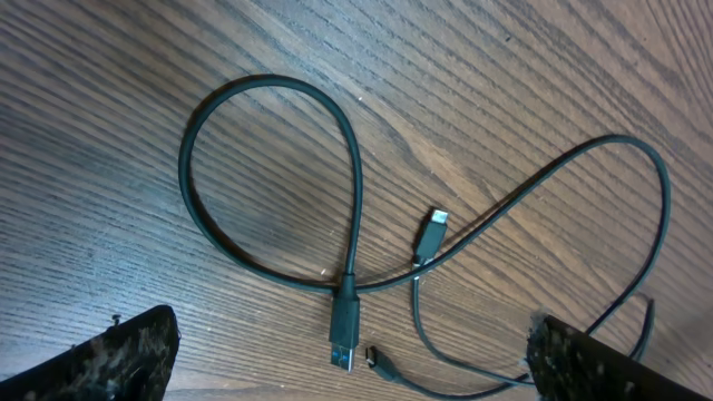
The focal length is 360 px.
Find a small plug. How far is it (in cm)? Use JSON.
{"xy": [345, 302], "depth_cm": 19.1}
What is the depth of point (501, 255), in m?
0.229
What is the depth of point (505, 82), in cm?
17.6
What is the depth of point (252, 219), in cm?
16.1
